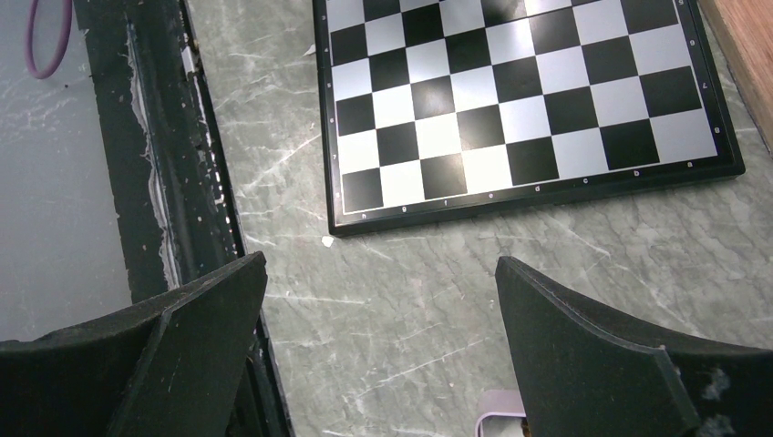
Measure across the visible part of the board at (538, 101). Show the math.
Physical size ≈ 28.1 cm
Endpoints: (322, 117), (720, 89)
Size in pixels = √((720 - 322)² + (117 - 89)²) = 399 px
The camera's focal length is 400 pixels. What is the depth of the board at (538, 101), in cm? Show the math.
Distance from the camera = focal length · physical size / size in pixels = 400 · 28.1 / 399 = 28.2 cm
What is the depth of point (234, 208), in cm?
35.2
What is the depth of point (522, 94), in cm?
28.6
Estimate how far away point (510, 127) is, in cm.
28.5
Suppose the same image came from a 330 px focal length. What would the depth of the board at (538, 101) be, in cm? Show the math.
Distance from the camera = focal length · physical size / size in pixels = 330 · 28.1 / 399 = 23.2 cm
